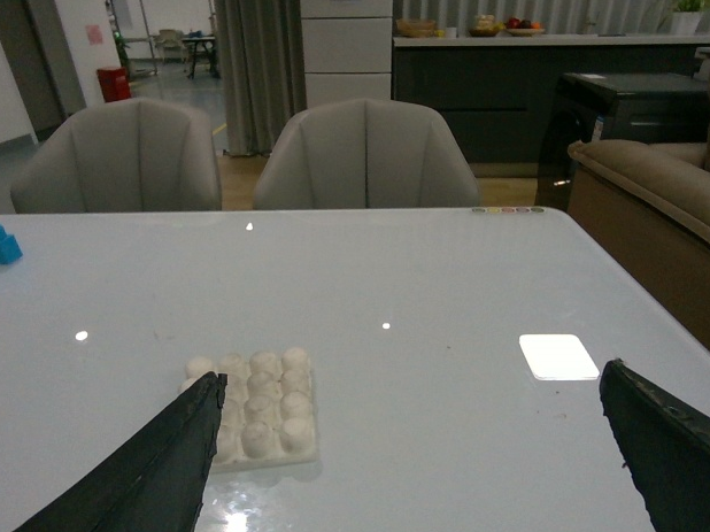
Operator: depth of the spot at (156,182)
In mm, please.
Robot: 1011
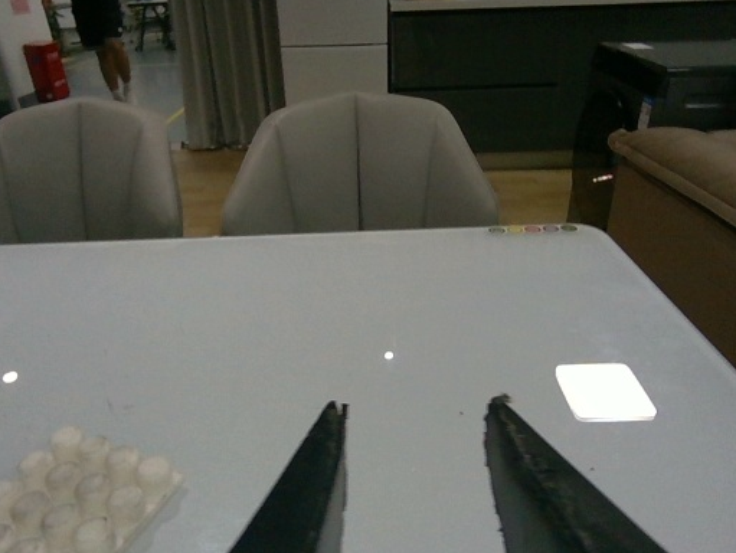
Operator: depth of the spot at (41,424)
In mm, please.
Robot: 543
